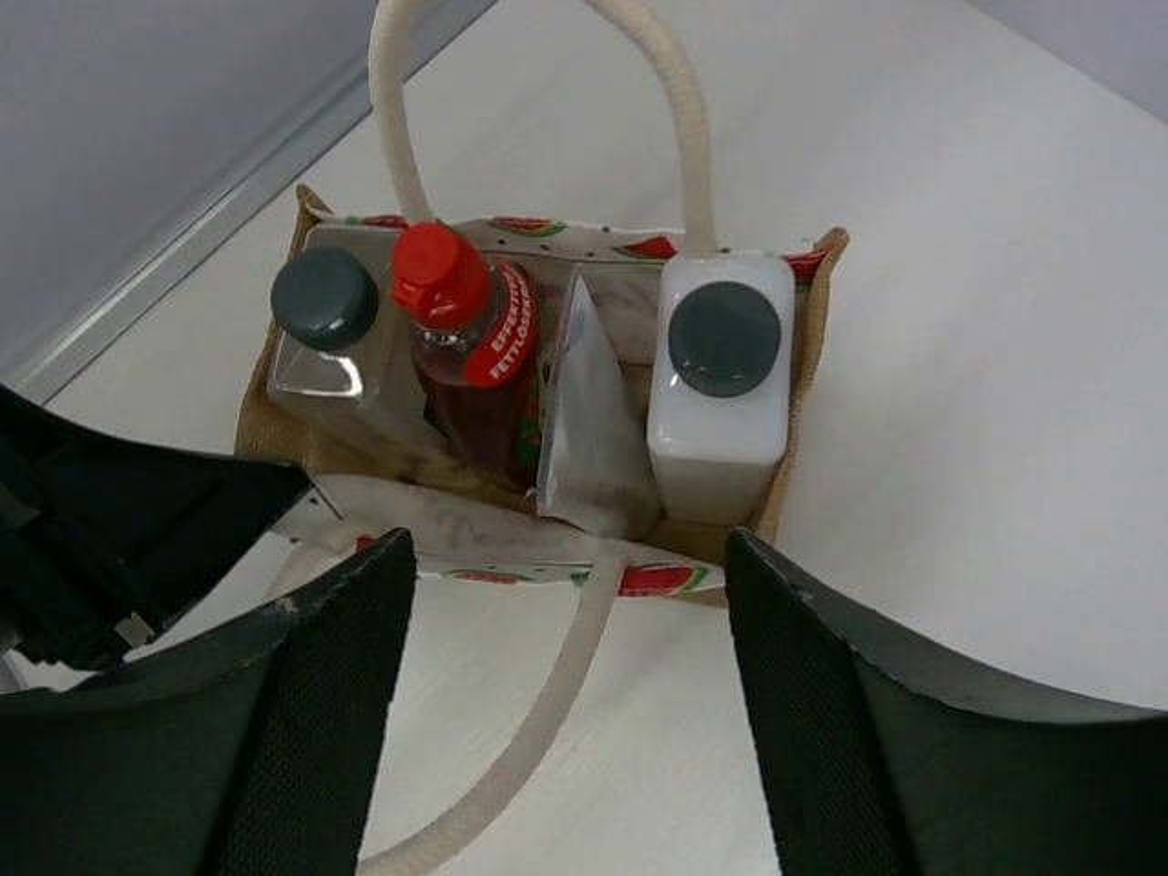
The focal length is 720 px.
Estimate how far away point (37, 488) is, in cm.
20.0
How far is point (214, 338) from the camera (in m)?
0.459
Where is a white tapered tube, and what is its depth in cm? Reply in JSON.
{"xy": [588, 411], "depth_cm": 23.2}
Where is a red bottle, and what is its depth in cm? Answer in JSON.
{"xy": [468, 358], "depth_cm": 24.7}
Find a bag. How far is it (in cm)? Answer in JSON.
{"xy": [814, 311], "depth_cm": 24.6}
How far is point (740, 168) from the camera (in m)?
0.438
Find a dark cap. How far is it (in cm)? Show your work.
Location: (725, 336)
Edges: (724, 280), (724, 398)
Size in pixels = 398 - 280 = 118 px
Real size ≈ 3.8 cm
Distance from the camera = focal length · real size / size in pixels = 720 · 3.8 / 118 = 23.2 cm
